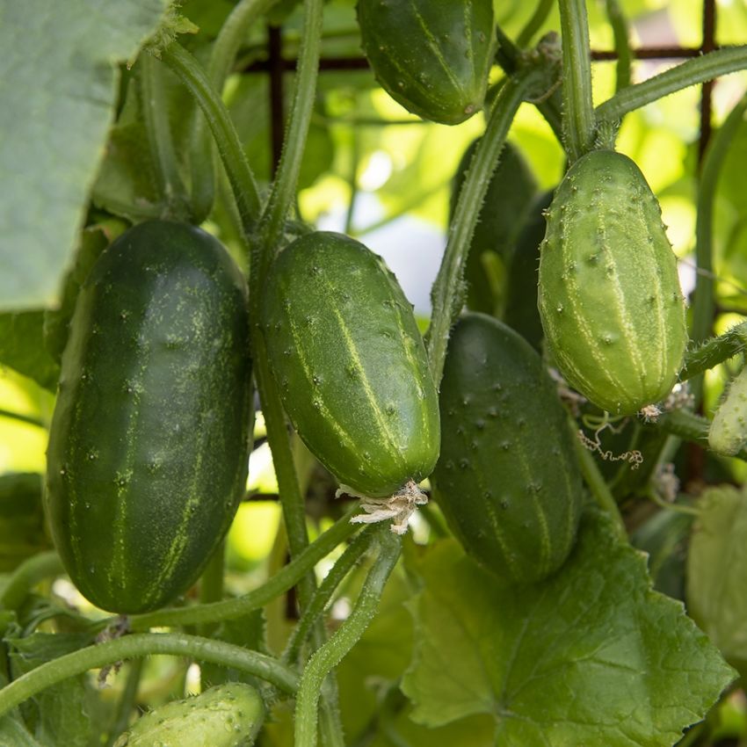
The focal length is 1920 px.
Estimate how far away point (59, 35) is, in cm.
44.6
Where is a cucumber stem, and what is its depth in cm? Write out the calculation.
Pixel: (469, 214)
Edges: (435, 380), (519, 69)
Apparent size = √((519 - 435)² + (380 - 69)²) = 322 px
Actual size ≈ 9.4 cm
Depth = focal length · actual size / apparent size = 1920 · 9.4 / 322 = 56.0 cm
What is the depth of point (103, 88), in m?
0.44
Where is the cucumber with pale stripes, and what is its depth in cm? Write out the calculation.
Pixel: (150, 418)
Edges: (124, 611), (177, 223)
Apparent size = √((177 - 124)² + (611 - 223)²) = 392 px
Actual size ≈ 11.3 cm
Depth = focal length · actual size / apparent size = 1920 · 11.3 / 392 = 55.3 cm
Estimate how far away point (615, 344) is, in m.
0.48
